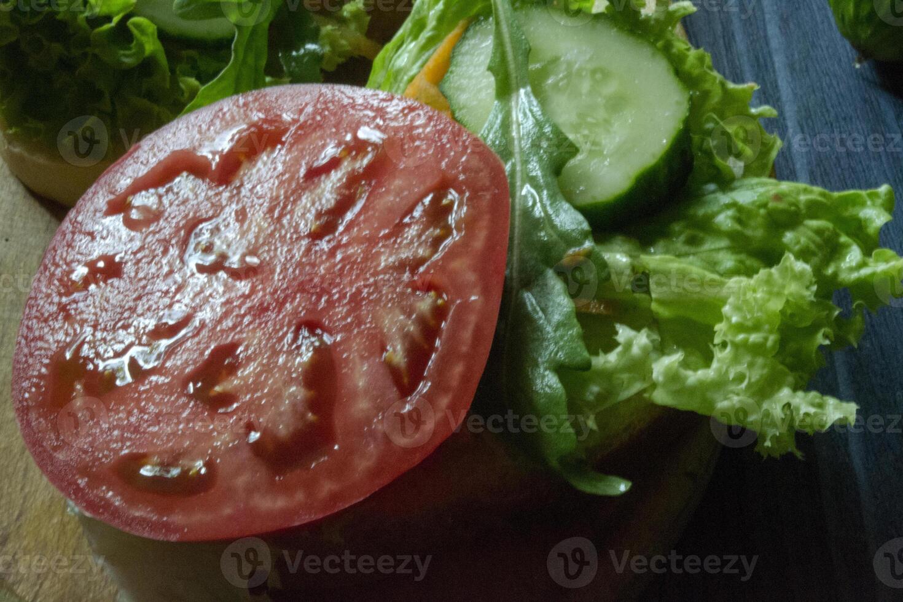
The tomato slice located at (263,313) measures three inches across.
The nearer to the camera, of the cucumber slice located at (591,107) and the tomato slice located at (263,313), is the tomato slice.
